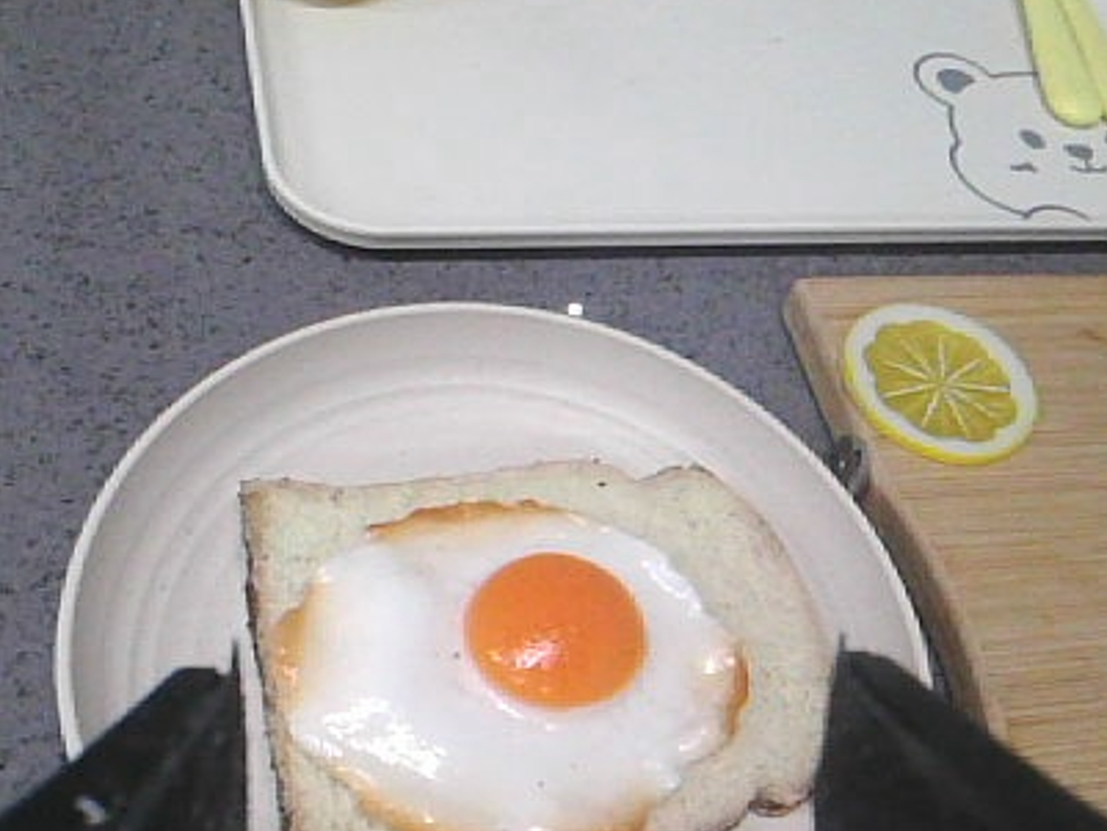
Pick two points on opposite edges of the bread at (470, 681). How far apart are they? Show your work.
Actual size: about 13.4 cm
Opposite edges: (267, 713), (821, 628)
Size in pixels = sqrt((821 - 267)^2 + (713 - 628)^2) = 560 px
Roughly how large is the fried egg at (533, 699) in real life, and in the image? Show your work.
Actual size: about 8.8 cm
Opposite edges: (362, 542), (651, 807)
Size in pixels = sqrt((651 - 362)^2 + (807 - 542)^2) = 392 px
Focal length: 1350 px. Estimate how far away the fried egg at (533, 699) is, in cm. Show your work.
Distance = focal length * actual size / size in pixels = 1350 * 8.8 / 392 = 30.3 cm
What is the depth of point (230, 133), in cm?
43.4
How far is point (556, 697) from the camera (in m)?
0.30
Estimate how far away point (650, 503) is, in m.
0.34
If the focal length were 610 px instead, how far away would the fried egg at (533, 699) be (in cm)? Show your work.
Distance = focal length * actual size / size in pixels = 610 * 8.8 / 392 = 13.7 cm
